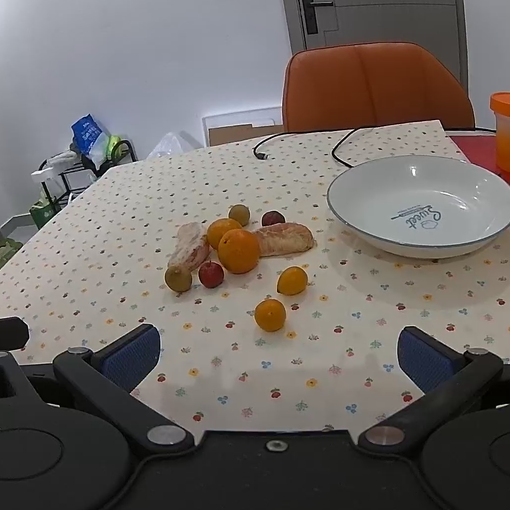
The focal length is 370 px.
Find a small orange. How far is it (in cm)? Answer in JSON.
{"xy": [240, 250], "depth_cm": 34.0}
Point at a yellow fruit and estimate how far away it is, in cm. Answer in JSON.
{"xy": [270, 313], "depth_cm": 27.9}
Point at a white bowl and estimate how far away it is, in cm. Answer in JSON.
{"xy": [414, 205], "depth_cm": 40.3}
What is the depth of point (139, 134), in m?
1.949
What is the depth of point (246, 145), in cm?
68.6
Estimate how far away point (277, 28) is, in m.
1.585
